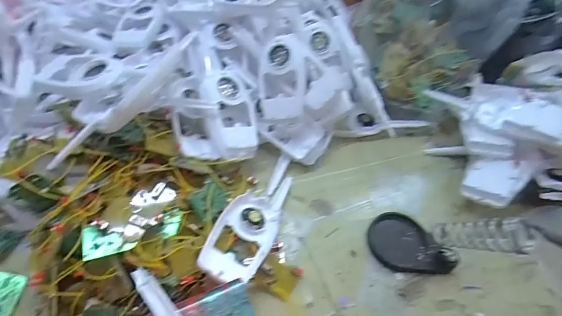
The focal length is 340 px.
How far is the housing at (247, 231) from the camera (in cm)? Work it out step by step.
Endpoints: (286, 177), (229, 281)
Physical span ≈ 12.7 cm
Apparent span = √((286 − 229)² + (281 − 177)²) = 119 px
Distance from the camera = focal length × physical span ÷ apparent span = 340 × 12.7 ÷ 119 = 36.3 cm
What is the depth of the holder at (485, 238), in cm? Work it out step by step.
Endpoints: (435, 225), (539, 235)
Physical span ≈ 9.3 cm
Apparent span = √((539 − 435)² + (235 − 225)²) = 104 px
Distance from the camera = focal length × physical span ÷ apparent span = 340 × 9.3 ÷ 104 = 30.4 cm
